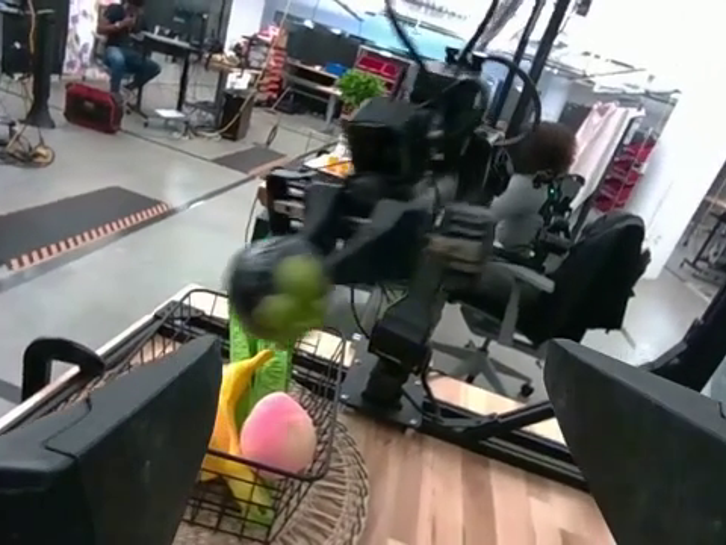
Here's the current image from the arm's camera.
> Next: point (38,367) or point (170,135), which is closer to the camera?
[a] point (38,367)
[b] point (170,135)
[a] point (38,367)
> Who's closer to the camera, point (94,130) or point (194,189)?
[a] point (94,130)
[b] point (194,189)
[b] point (194,189)
> How far would I have to move to get from point (170,135) to point (129,206) in a straight line?
[a] 2.15 m
[b] 1.51 m
[a] 2.15 m
> How far is point (94,130) to point (250,447)?
[a] 2.70 m
[b] 4.91 m
[b] 4.91 m
> How far off is point (129,206) from whoever took this picture?
[a] 3.17 m
[b] 1.78 m
[a] 3.17 m
> How far does point (620,62) lie from the point of view of this shot?
[a] 17.48 m
[b] 8.83 m
[c] 2.25 m
[d] 4.46 m
[d] 4.46 m
